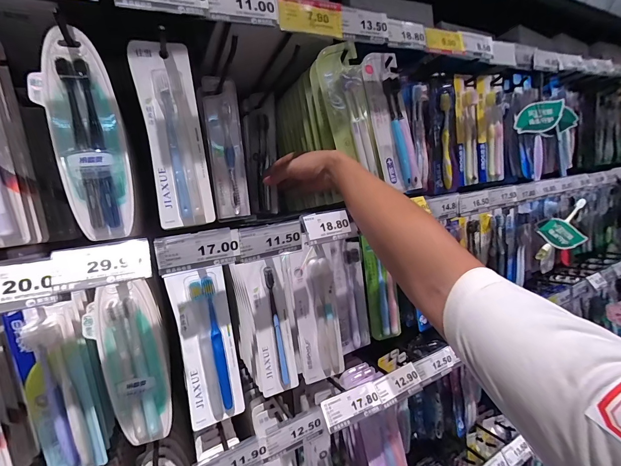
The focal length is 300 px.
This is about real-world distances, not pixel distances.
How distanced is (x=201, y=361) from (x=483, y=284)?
346 millimetres

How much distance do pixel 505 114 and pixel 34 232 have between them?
879mm

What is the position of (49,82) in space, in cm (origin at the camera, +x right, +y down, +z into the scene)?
(-28.4, -16.4, 32.4)

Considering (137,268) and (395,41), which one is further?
(395,41)

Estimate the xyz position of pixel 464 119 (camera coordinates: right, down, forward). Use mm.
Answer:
(333, -246, 643)

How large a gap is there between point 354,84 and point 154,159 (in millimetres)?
315

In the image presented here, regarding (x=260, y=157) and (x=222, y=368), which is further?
(x=260, y=157)

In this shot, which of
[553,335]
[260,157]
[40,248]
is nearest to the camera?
[553,335]

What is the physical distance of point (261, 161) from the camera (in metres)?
0.609

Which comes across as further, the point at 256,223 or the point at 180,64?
the point at 256,223

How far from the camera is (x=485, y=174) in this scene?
694 millimetres

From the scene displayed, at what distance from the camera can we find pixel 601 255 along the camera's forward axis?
1034 mm

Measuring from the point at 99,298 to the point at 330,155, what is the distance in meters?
0.351

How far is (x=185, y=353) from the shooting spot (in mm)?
387

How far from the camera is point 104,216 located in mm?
353

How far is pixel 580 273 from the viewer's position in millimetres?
949

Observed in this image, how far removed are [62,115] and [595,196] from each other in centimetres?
126.6

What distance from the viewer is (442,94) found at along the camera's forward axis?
58.4cm

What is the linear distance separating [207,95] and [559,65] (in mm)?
761

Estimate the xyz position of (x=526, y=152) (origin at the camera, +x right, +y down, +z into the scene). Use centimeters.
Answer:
(49.4, -18.5, 68.3)

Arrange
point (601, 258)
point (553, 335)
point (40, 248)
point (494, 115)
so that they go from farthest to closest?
point (601, 258) > point (494, 115) > point (40, 248) > point (553, 335)

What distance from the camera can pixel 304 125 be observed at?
523mm

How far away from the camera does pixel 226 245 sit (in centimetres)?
35.3
